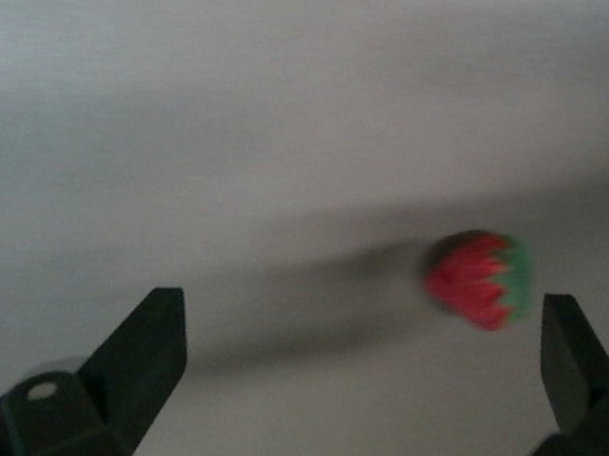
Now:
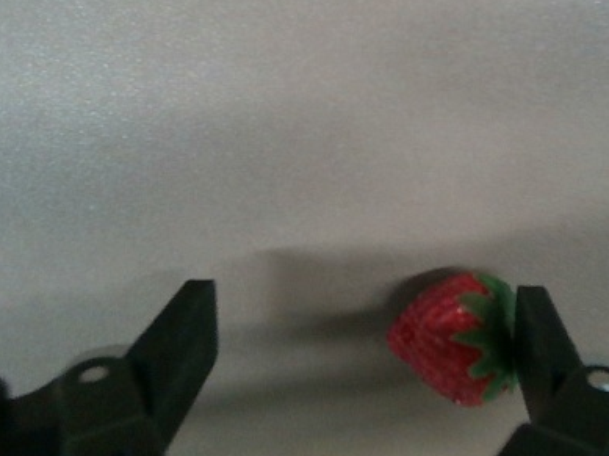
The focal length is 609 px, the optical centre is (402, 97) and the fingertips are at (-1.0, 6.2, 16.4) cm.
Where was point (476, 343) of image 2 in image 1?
[500, 281]
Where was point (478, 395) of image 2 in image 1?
[500, 321]
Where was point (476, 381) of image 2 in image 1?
[501, 308]
